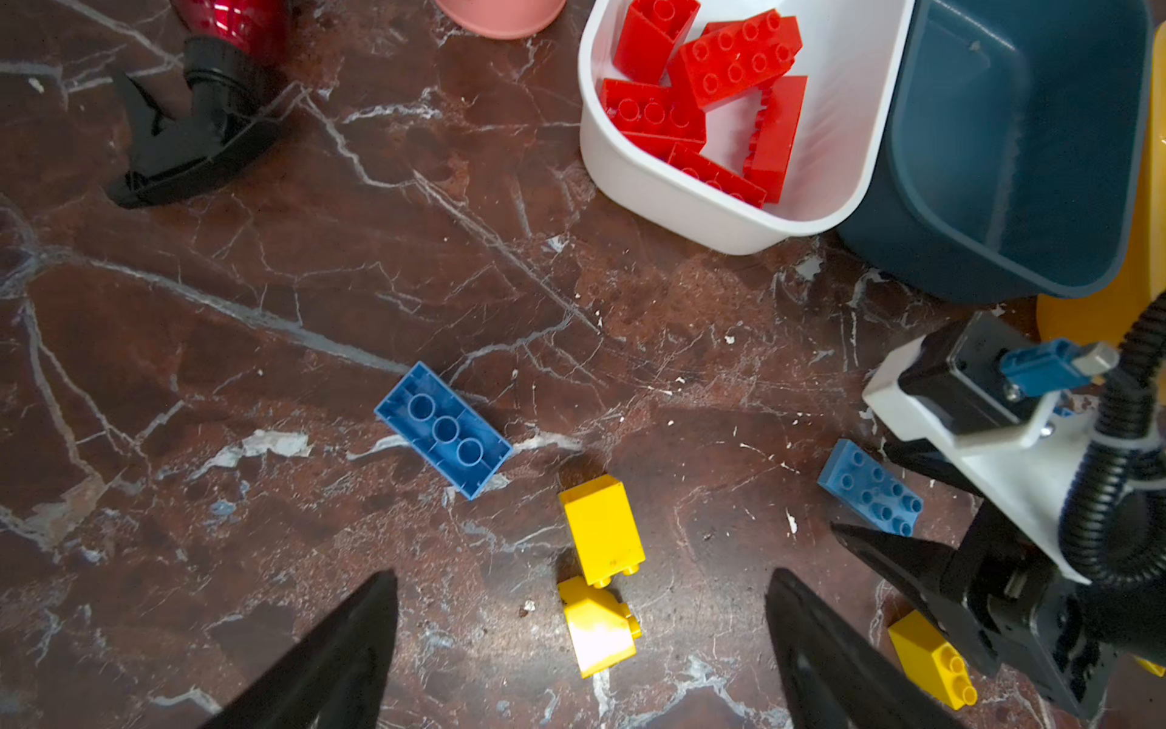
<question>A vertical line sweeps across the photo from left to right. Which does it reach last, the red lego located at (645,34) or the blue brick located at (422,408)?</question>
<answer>the red lego</answer>
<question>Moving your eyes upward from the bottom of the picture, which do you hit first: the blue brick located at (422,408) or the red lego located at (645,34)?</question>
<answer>the blue brick</answer>
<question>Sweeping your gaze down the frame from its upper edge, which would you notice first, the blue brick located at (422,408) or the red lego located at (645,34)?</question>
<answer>the red lego</answer>
